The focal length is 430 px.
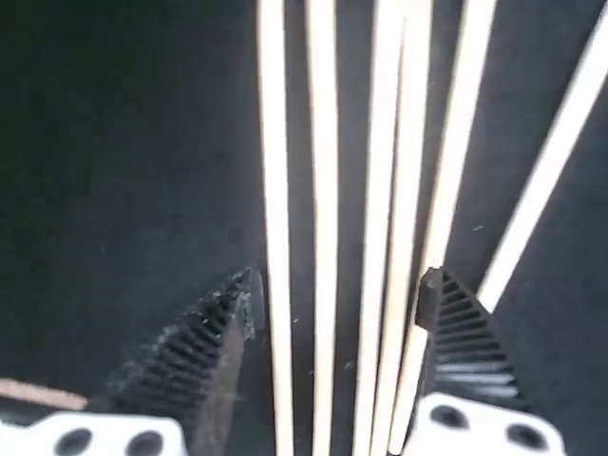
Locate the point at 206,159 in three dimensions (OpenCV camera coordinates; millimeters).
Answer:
(-25, -17, 118)

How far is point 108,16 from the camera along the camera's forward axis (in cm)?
10.3

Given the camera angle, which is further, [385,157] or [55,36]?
[385,157]

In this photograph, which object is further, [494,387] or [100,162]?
[100,162]

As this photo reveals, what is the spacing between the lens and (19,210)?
11.7 cm

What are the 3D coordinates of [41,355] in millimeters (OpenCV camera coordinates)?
(-79, 41, 133)

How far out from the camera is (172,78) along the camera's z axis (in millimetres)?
109

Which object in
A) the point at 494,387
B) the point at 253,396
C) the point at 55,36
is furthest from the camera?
the point at 253,396

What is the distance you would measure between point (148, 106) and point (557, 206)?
0.408ft

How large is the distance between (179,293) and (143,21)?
2.94 inches

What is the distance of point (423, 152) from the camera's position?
0.408ft

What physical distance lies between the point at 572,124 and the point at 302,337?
0.342 feet

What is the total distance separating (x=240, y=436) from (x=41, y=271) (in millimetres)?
87

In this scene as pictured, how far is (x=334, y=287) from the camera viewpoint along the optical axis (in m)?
0.137

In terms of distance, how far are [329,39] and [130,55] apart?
0.049 metres

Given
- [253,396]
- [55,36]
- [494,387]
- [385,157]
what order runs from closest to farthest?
1. [494,387]
2. [55,36]
3. [385,157]
4. [253,396]

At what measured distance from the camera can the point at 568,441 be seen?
0.574ft

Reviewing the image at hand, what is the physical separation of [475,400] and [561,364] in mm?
106

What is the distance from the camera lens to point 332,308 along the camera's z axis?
0.140 m

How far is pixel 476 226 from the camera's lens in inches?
5.29

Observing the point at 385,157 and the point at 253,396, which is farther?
the point at 253,396

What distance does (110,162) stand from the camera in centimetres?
11.5

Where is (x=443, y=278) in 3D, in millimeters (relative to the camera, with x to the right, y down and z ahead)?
(41, 16, 122)
